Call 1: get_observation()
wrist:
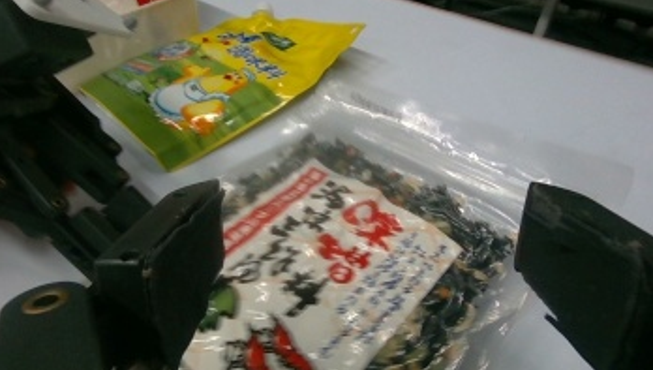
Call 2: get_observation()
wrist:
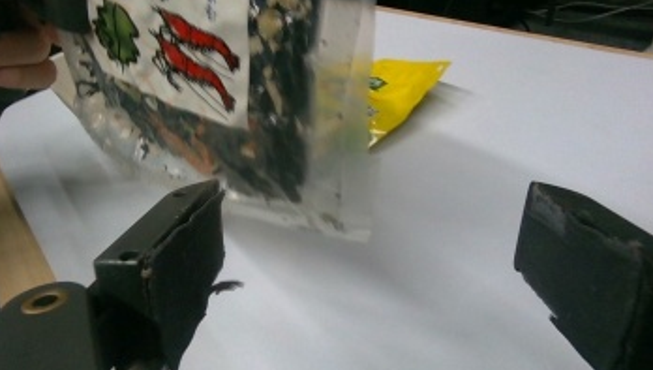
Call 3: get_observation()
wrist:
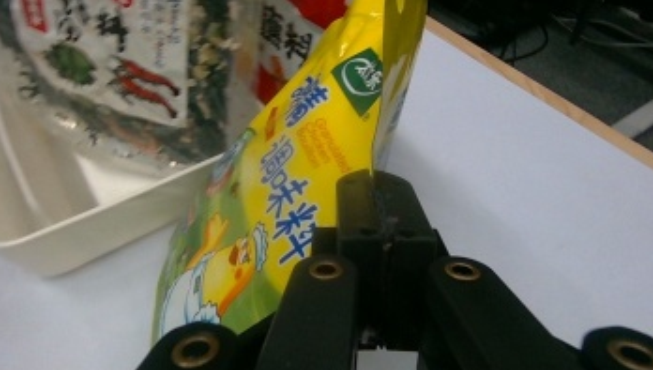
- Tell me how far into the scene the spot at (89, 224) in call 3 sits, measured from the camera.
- 216 mm
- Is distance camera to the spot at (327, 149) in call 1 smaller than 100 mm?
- nope
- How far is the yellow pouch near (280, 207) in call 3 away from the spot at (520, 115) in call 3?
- 296 mm
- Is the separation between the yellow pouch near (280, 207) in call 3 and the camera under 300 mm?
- yep
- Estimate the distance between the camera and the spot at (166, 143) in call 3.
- 255 mm
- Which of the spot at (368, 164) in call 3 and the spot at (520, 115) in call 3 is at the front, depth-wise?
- the spot at (368, 164) in call 3
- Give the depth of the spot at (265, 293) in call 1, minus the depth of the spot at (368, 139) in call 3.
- 48 mm
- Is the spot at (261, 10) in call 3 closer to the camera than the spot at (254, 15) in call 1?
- yep
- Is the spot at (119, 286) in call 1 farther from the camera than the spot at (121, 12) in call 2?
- nope
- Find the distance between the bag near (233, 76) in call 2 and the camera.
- 142 mm
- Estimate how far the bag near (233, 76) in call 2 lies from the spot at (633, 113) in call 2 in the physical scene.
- 331 mm
